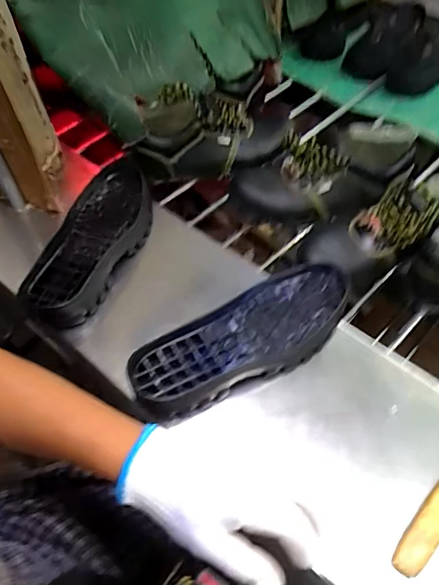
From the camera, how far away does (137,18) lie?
0.688 m

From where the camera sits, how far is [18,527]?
485 millimetres

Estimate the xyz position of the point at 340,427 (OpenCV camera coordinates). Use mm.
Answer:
(128, 144, 455)

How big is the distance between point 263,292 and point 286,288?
0.030m

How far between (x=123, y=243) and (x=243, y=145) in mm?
257

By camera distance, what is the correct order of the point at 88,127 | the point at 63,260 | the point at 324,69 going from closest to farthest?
the point at 63,260
the point at 88,127
the point at 324,69

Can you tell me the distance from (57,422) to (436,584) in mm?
367

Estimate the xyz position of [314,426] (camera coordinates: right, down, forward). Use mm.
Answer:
(102, 144, 460)

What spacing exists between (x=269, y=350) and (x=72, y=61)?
47.8 cm

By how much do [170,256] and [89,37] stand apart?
306 mm

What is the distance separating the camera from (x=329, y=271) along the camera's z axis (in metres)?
0.556

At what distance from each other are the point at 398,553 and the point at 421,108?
0.765m

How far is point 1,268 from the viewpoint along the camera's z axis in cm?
65.0

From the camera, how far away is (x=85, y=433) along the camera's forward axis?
0.377 meters

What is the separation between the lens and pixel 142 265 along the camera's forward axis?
732mm

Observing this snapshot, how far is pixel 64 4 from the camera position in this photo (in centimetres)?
62.0

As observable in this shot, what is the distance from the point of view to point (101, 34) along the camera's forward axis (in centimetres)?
65.9

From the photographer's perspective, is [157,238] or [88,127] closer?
[157,238]

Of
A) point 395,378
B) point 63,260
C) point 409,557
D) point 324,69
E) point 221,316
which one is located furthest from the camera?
point 324,69

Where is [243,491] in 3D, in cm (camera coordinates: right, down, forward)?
(2.4, 19.9, 42.6)

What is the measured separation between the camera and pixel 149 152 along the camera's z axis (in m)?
0.699

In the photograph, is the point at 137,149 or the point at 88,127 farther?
the point at 88,127

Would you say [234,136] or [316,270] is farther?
[234,136]
